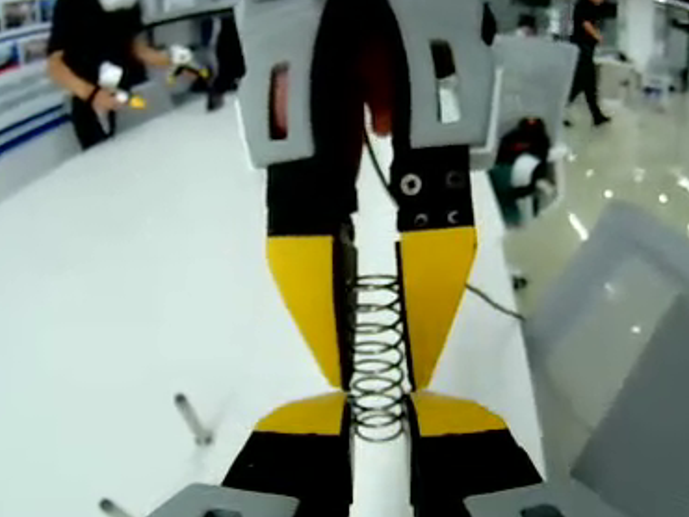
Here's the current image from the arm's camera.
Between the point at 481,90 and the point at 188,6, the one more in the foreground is the point at 481,90.
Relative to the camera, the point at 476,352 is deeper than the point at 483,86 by 26 centimeters.
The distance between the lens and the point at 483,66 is 10 centimeters.
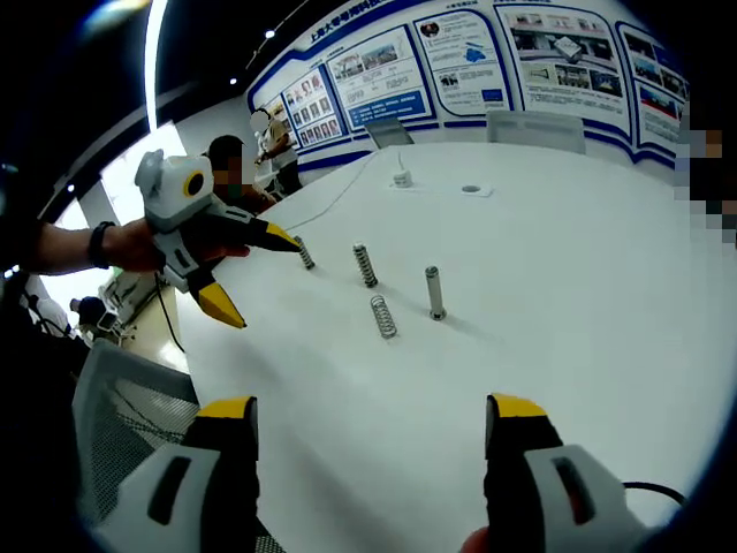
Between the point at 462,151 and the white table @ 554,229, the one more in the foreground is the white table @ 554,229.
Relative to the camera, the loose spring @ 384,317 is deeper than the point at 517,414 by 17 centimeters.
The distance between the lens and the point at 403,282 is 29 centimeters.
